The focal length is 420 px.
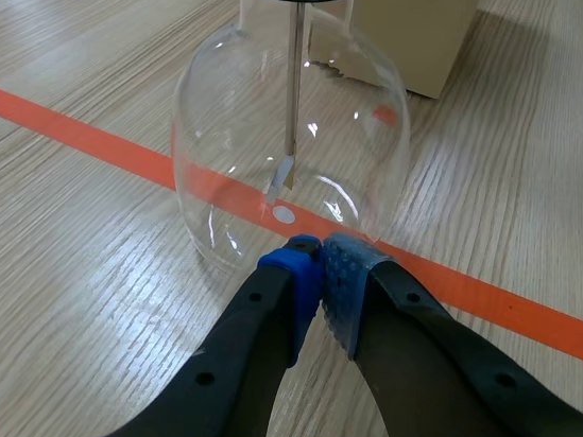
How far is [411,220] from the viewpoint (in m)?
0.217

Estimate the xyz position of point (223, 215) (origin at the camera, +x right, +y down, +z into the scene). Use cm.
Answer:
(-3.4, -0.1, 20.6)

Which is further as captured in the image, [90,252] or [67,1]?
[67,1]

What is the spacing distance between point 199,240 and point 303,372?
79mm

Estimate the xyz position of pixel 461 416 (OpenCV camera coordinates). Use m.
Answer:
(0.028, 0.033, 0.067)

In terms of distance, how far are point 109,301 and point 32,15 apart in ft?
0.930

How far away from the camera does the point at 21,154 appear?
0.230 metres

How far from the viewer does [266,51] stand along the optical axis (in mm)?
123

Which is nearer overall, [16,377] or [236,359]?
[236,359]

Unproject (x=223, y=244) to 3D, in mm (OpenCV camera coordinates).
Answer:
(-32, 12, 196)

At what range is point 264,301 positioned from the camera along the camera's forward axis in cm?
9.0

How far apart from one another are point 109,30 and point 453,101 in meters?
0.263

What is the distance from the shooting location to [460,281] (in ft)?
0.635

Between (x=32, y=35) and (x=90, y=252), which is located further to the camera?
(x=32, y=35)

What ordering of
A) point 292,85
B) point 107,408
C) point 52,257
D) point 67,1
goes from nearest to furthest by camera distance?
point 292,85
point 107,408
point 52,257
point 67,1

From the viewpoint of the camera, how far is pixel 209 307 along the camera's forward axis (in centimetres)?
17.6

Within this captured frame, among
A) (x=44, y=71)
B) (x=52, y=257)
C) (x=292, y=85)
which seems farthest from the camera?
(x=44, y=71)

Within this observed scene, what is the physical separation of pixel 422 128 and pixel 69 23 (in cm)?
28.0

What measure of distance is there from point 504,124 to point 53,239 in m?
0.276

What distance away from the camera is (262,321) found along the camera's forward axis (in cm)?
8.3

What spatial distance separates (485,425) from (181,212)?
0.173 meters

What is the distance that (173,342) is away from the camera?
165 mm

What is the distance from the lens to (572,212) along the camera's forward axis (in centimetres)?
22.8
